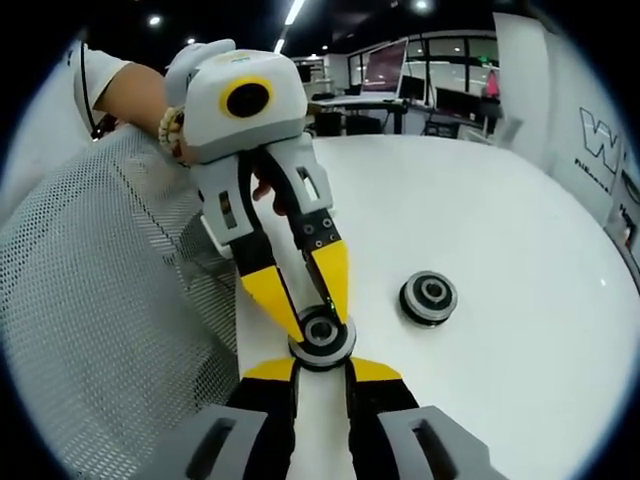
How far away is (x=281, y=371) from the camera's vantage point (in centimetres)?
8.9

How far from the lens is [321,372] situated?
0.121m

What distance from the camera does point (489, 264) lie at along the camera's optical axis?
0.564 ft

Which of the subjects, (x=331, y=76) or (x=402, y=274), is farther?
(x=331, y=76)

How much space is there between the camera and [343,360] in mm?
116

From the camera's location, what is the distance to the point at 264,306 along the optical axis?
0.110 metres

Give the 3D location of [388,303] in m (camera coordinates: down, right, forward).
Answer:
(0.039, 0.051, 0.155)

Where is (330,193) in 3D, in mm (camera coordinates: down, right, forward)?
(-37, 5, 128)

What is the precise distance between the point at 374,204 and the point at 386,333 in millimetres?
167

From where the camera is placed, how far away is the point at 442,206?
0.248m

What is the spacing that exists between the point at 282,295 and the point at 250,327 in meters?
0.058

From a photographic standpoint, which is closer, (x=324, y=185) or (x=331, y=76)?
(x=324, y=185)

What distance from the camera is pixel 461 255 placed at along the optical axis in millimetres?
184

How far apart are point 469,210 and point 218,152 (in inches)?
11.90

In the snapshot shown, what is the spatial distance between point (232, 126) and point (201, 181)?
4.1 cm

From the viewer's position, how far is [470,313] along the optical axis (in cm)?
13.8

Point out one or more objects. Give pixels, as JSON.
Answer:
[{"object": "soft rubber ring", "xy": [347, 339]}]

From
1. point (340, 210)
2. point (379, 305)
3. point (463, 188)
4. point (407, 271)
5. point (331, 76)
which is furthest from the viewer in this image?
point (331, 76)
